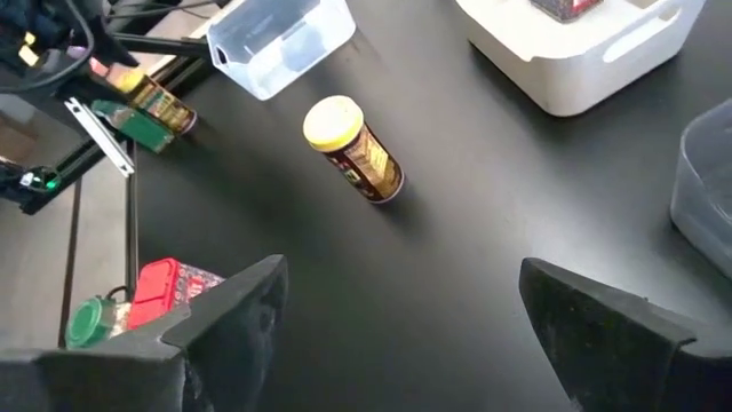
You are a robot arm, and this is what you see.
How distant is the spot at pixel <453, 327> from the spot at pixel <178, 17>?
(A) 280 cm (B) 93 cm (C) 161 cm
B
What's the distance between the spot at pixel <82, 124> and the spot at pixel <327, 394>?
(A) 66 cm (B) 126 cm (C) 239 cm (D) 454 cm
A
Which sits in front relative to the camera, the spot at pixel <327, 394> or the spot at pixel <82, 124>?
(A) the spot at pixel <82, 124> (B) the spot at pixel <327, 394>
B
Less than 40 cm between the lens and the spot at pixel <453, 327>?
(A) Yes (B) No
A
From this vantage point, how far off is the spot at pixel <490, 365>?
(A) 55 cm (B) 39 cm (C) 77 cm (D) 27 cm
D
